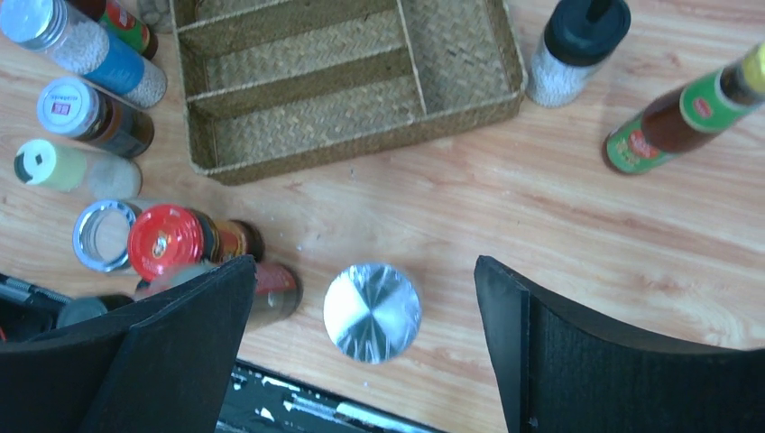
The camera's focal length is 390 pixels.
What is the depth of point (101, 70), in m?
0.40
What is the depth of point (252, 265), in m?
0.15
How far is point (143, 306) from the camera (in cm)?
9.5
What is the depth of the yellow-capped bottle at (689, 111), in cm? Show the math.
True span ≈ 4.5 cm
Edge pixels: (677, 88), (706, 142)
Apparent span = √((706 - 677)² + (142 - 88)²) = 61 px
Depth = focal length × true span / apparent span = 390 × 4.5 / 61 = 28.8 cm
